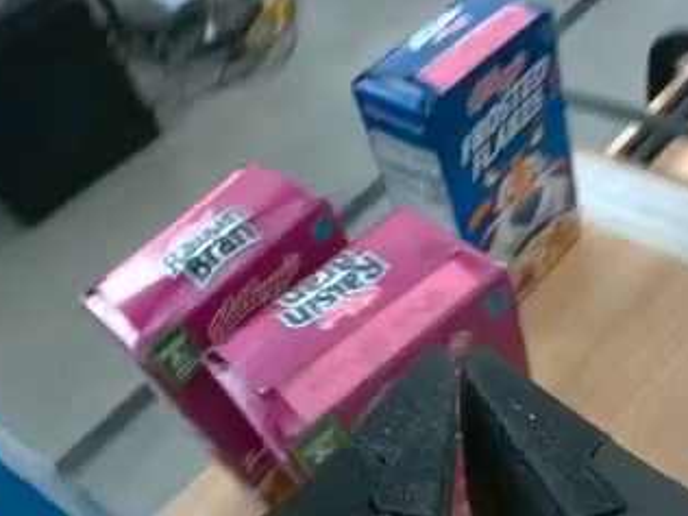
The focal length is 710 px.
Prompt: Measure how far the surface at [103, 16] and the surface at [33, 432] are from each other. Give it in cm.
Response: 202.6

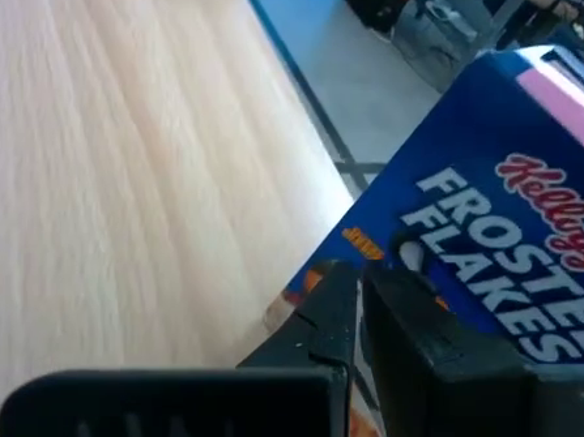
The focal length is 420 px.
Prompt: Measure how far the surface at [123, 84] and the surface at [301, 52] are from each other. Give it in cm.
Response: 243.7

